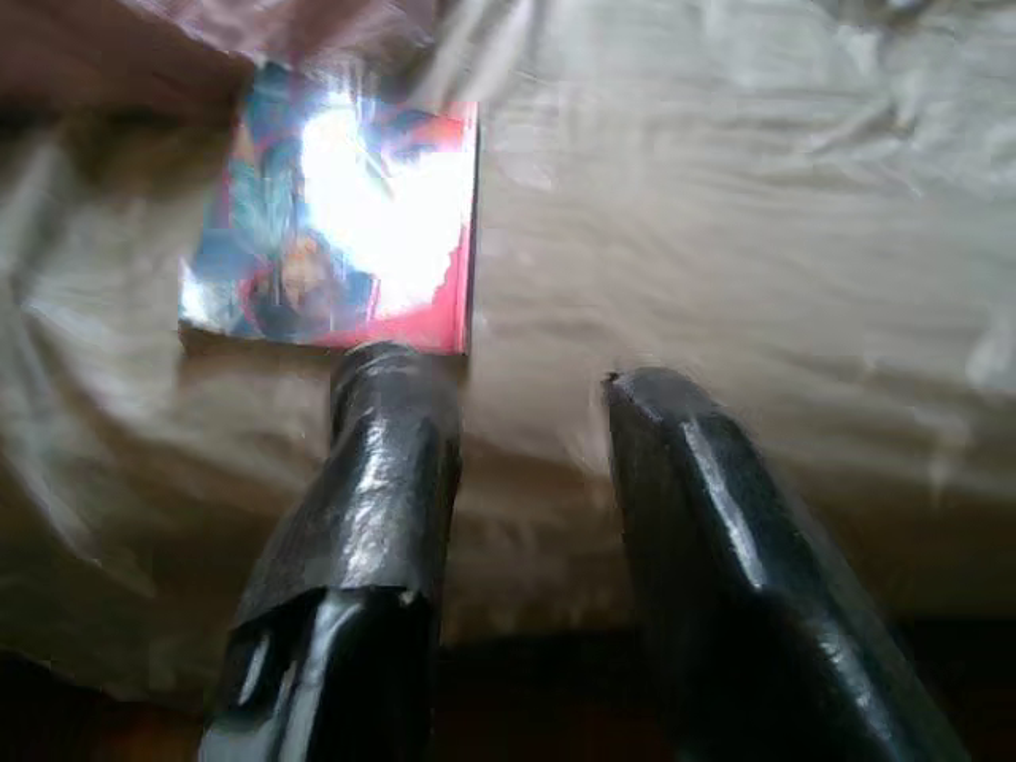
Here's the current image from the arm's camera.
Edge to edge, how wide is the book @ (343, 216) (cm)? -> I'd put it at 15.3 centimetres.
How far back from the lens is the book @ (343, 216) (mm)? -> Somewhere near 383 millimetres.
